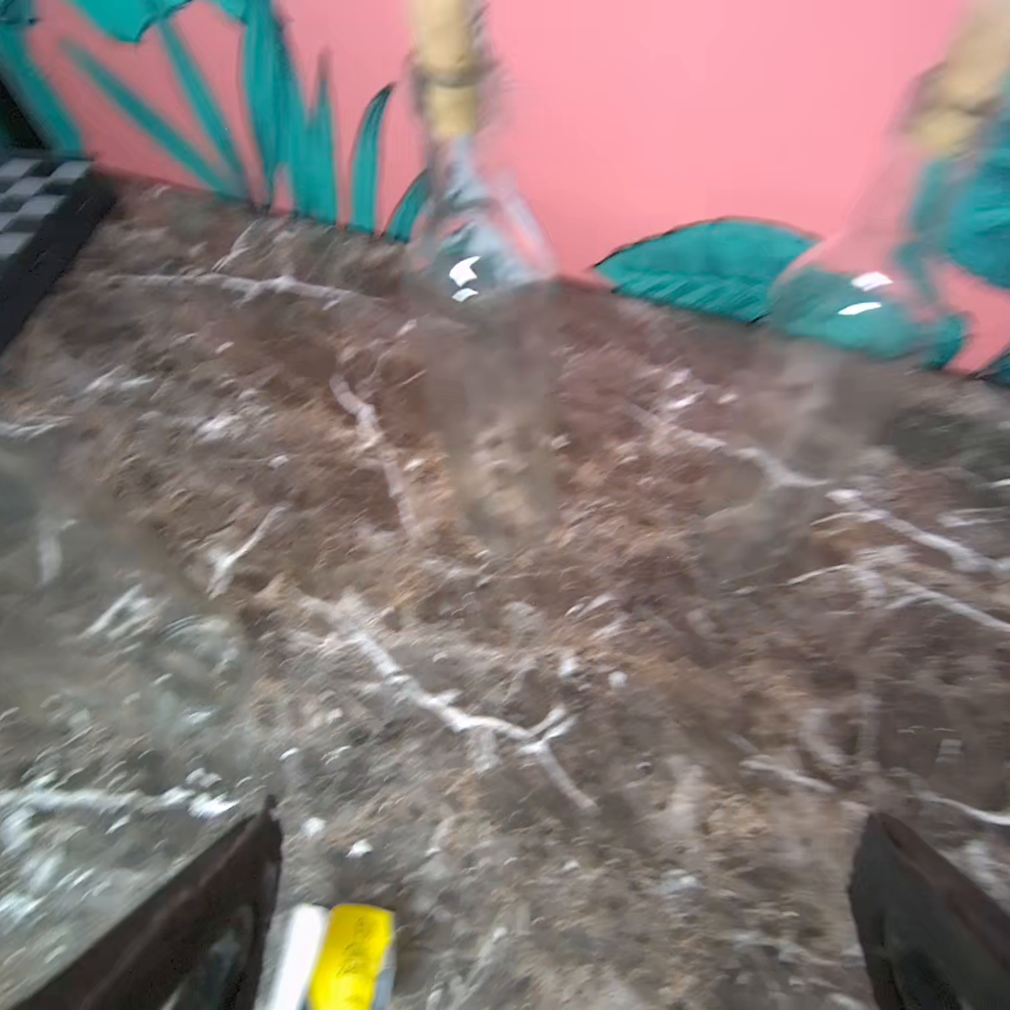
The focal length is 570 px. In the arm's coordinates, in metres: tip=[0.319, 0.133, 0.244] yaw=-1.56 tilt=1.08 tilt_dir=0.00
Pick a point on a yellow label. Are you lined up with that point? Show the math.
Yellow label: pixel (354, 970)
Spot straight below the gripper: (558, 916)
Gap right in the image ≈ -0.091 m
Gap up in the image ≈ -0.021 m
Image right, in the arm's axes = (cos(yaw), sin(yaw)) = (cos(-1.56), sin(-1.56)) = (0.011, -1.000)
Image up, in the arm's axes = (-sin(yaw), cos(yaw)) = (1.000, 0.011)
Move = gap right * image right + gap up * image up = -0.091 * (0.011, -1.000) + (-0.021) * (1.000, 0.011) = (-0.022, 0.091) m
Target = tip + move = (0.319, 0.133) + (-0.022, 0.091) = (0.297, 0.224) m
Length of the move = sqrt((-0.022)^2 + 0.091^2) = 0.094 m
Lined up (within 0.02 m)? 0.094 >= 0.02, so no
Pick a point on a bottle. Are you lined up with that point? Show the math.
Bottle: pixel (483, 271)
Spot straight below the gripper: (558, 916)
Gap right in the image ≈ -0.032 m
Gap up in the image ≈ 0.184 m
Image right, in the arm's axes = (cos(yaw), sin(yaw)) = (cos(-1.56), sin(-1.56)) = (0.011, -1.000)
Image up, in the arm's axes = (-sin(yaw), cos(yaw)) = (1.000, 0.011)
Move = gap right * image right + gap up * image up = -0.032 * (0.011, -1.000) + 0.184 * (1.000, 0.011) = (0.184, 0.034) m
Target = tip + move = (0.319, 0.133) + (0.184, 0.034) = (0.503, 0.167) m
Length of the move = sqrt(0.184^2 + 0.034^2) = 0.187 m
Lined up (within 0.02 m)? 0.187 >= 0.02, so no
